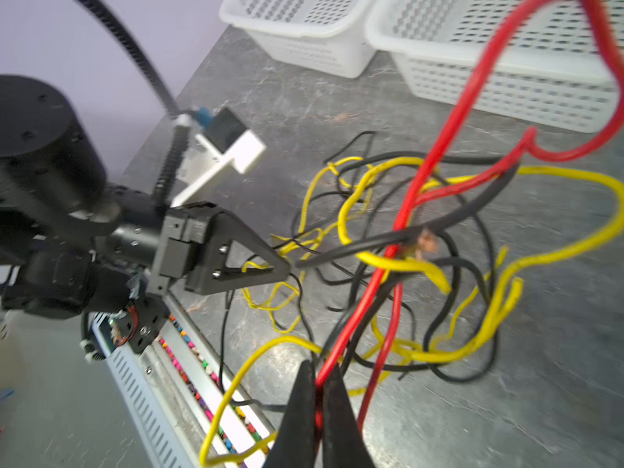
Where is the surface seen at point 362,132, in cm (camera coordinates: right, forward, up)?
(6.9, 35.3, 13.0)

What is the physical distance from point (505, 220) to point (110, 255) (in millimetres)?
353

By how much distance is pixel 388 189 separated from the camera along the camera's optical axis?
1.024 ft

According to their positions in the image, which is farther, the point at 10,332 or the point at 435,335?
the point at 10,332

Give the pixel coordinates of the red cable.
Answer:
(461, 109)

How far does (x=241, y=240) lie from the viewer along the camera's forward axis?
0.230 meters

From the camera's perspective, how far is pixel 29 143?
14.2cm

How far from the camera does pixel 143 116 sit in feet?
1.988

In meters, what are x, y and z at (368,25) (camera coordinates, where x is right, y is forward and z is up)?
(0.058, 0.260, 0.199)

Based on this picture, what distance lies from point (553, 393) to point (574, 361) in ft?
0.094

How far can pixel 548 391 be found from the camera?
20.8cm

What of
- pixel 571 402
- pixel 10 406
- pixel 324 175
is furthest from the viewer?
pixel 10 406

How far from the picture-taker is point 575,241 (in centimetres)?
22.7

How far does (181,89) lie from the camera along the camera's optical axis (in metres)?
0.629

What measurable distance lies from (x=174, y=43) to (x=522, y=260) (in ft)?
2.433

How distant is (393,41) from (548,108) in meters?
0.154

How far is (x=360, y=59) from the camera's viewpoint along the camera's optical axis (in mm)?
351

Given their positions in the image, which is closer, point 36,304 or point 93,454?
point 36,304
